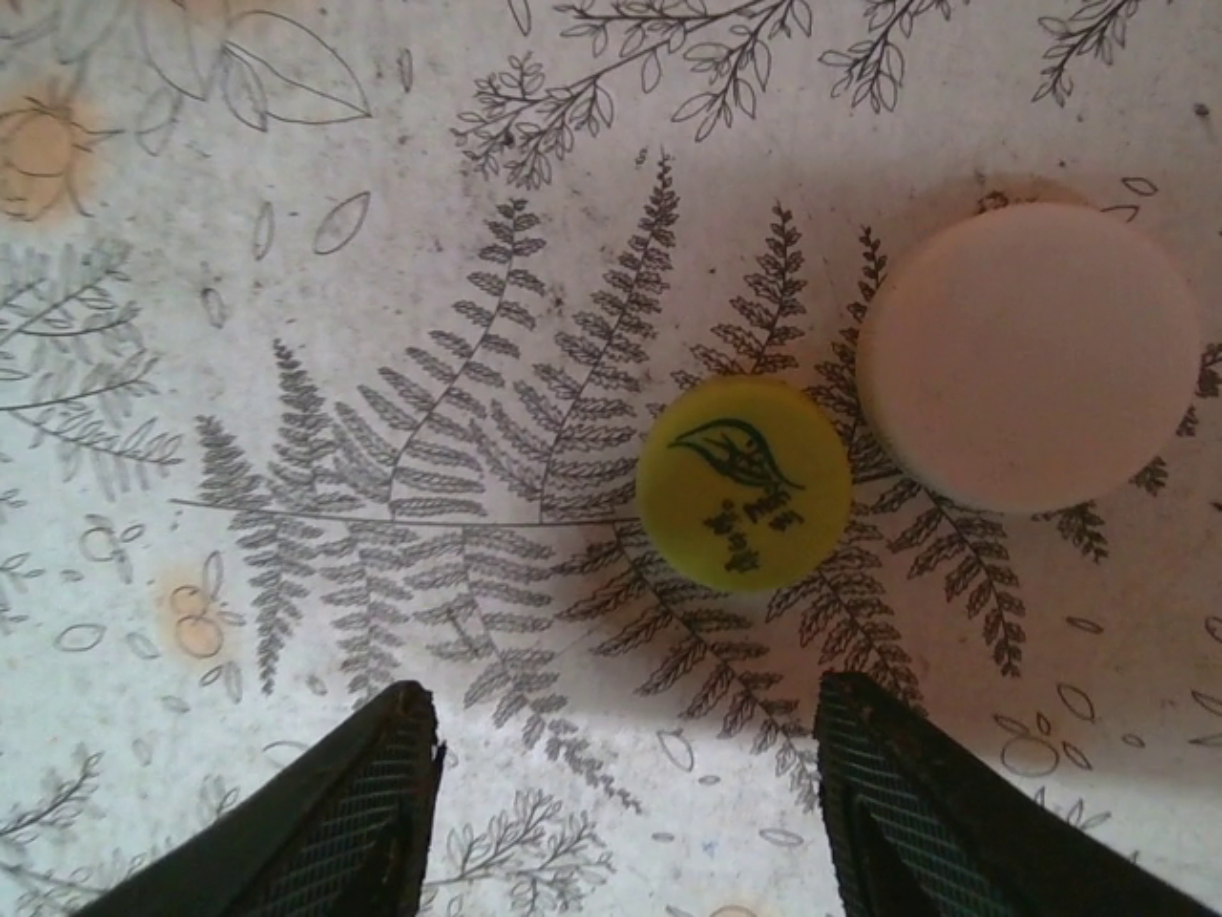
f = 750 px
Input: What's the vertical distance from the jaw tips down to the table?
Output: 2 cm
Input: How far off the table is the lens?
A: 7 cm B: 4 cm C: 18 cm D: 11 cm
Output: D
